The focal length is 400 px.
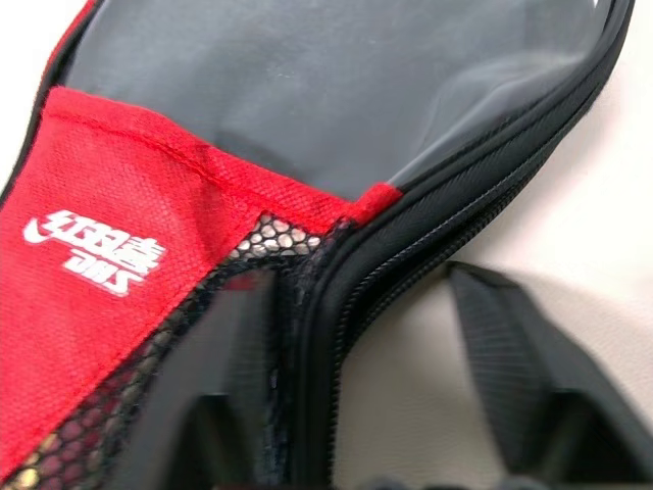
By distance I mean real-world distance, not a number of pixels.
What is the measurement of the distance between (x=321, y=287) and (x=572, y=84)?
73mm

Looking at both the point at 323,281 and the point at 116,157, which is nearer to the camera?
the point at 323,281

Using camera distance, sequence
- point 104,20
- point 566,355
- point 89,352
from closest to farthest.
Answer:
1. point 566,355
2. point 89,352
3. point 104,20

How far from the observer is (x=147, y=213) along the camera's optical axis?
0.336ft

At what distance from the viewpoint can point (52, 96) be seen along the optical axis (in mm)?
122

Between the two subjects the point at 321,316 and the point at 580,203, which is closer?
the point at 321,316

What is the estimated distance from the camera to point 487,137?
8.6 centimetres

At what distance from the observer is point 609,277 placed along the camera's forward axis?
97 millimetres

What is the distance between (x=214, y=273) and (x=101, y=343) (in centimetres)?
3.1

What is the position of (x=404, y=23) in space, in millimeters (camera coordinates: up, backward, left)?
(65, -118, -25)

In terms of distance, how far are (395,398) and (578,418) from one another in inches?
1.54

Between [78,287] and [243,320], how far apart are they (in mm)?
49

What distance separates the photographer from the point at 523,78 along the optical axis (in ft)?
0.32

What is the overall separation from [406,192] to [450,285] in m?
0.02

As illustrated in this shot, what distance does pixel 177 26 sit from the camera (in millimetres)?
127

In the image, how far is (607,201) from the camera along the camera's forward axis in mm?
104

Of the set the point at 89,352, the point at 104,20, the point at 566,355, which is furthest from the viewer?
the point at 104,20

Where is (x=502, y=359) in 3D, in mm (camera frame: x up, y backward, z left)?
(-21, -73, -33)

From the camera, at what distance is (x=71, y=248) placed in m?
0.10

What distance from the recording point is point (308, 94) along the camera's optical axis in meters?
0.11

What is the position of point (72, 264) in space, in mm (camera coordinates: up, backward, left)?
(-5, -98, 61)

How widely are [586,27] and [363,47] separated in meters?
0.06

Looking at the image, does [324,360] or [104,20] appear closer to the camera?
[324,360]
